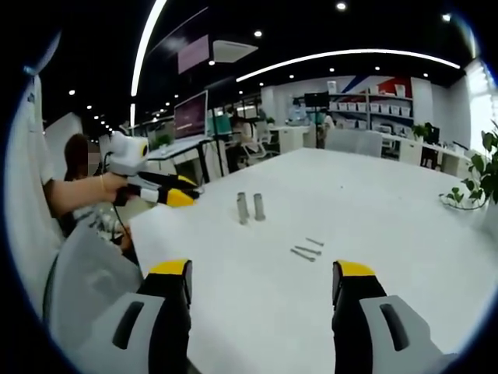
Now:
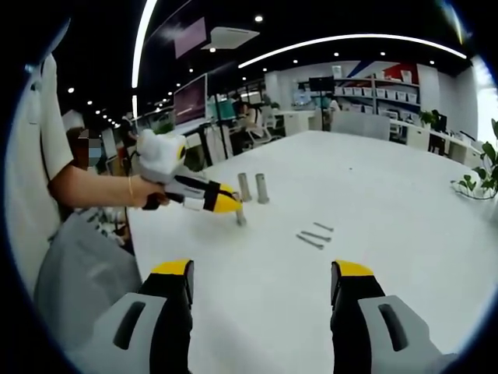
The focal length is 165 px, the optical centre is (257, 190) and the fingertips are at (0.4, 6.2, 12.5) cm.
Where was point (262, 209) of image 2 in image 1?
[259, 225]
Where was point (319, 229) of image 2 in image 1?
[310, 243]
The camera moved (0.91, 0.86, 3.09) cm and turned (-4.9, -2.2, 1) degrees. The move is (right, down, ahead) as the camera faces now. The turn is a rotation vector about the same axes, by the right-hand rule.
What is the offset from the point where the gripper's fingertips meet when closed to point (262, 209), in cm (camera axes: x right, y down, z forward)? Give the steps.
Match in image 1: (259, 225)
Lens distortion: small
Corrected for the turn = (259, 225) rotated by (4.9, 2.2, -1) degrees = (266, 210)
Shift in x = 266 - 262 = 4 px, too small to triangulate
Depth ≈ 34.5 cm
Right of the camera = (x - centre x) × depth / focal length = (262 - 257) × 34.5 / 165 = 1.0 cm
Down from the camera = (y - centre y) × depth / focal length = (209 - 190) × 34.5 / 165 = 4.0 cm
From the fingertips = (right, down, depth) - fingertips = (1.0, 4.0, 34.5) - (0.4, 6.2, 12.5) = (0.6, -2.2, 22.0) cm
Would closing now pinch that exact spot? no
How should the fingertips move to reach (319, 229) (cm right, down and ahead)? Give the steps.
Match in image 1: (310, 243)
Lens distortion: small
Corrected for the turn = (310, 243) rotated by (4.9, 2.2, -1) degrees = (317, 227)
Shift in x = 317 - 319 = -2 px, too small to triangulate
Depth ≈ 26.6 cm
Right of the camera ≈ 10.7 cm
Down from the camera ≈ 6.7 cm
From the fingertips = (right, down, depth) - fingertips = (10.7, 6.7, 26.6) - (0.4, 6.2, 12.5) = (10.3, 0.5, 14.1) cm
Would closing now pinch that exact spot? no
